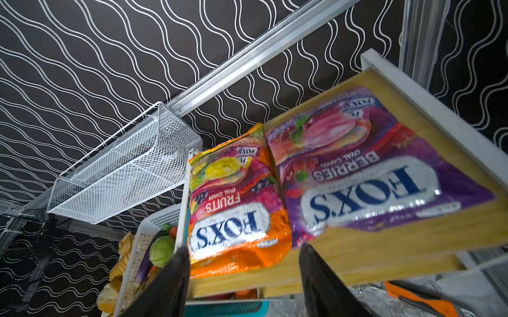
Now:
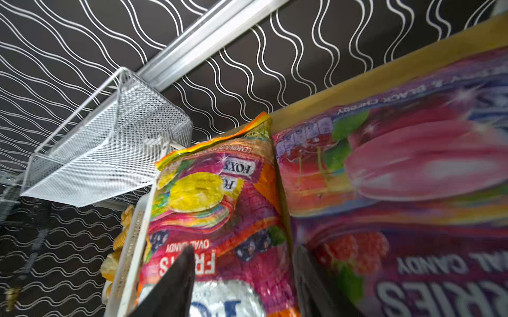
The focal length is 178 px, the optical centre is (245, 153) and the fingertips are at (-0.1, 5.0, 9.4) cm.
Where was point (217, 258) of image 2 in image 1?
[241, 194]
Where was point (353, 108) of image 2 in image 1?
[304, 113]
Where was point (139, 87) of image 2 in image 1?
[168, 113]
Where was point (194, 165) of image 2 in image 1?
[219, 155]
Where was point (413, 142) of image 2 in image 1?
[326, 123]
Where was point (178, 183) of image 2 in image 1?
[210, 166]
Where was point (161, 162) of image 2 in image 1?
[192, 160]
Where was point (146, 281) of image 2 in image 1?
[197, 220]
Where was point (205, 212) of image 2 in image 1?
[230, 175]
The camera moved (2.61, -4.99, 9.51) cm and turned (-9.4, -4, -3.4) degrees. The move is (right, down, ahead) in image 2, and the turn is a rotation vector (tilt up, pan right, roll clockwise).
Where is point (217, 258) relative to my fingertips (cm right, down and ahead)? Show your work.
Same point in image 1: (241, 194)
Lens distortion: small
With the camera's turn undone = (241, 194) rotated by (9.4, 4, 3.4) degrees = (252, 164)
Shift in y = 164 - 258 = -94 px
Pixels from centre = 164 - 153 = 11 px
Depth = (focal length * move down - pixels from centre * move ahead) / shift = (178 * (-4.99) - 11 * 9.51) / (-94) = (-888.22 - 104.61) / (-94) = -992.83 / (-94) = 10.6 cm
Right of the camera: about -1.6 cm
Down from the camera: about 5.8 cm
From the fingertips = (right, down, depth) - fingertips = (-1.6, 5.8, 10.6) - (-0.1, 5.0, 9.4) = (-1.5, 0.8, 1.2) cm
Would the fingertips close on that exact spot? maybe
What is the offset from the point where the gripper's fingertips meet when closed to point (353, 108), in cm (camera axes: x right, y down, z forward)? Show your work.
Same point in image 1: (304, 113)
Lens distortion: small
With the camera's turn undone = (304, 113) rotated by (9.4, 4, 3.4) degrees = (325, 84)
Shift in x = 325 - 353 = -28 px
Pixels from centre = 325 - 245 = 80 px
Depth = (focal length * move right - pixels from centre * move ahead) / shift = (178 * 2.61 - 80 * 9.51) / (-28) = (464.58 - 760.8) / (-28) = -296.22 / (-28) = 10.6 cm
Right of the camera: about 6.5 cm
Down from the camera: about -2.5 cm
From the fingertips = (right, down, depth) - fingertips = (6.5, -2.5, 10.6) - (-0.1, 5.0, 9.4) = (6.6, -7.5, 1.2) cm
Would the fingertips close on that exact spot? no
